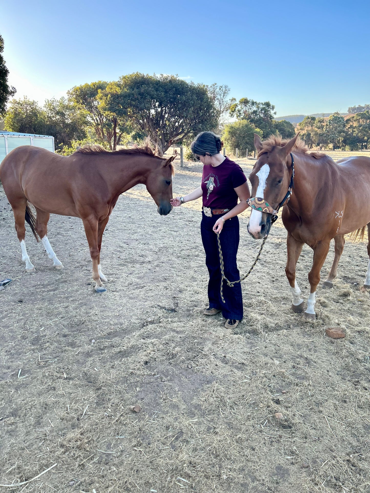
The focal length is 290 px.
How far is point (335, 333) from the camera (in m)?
2.980
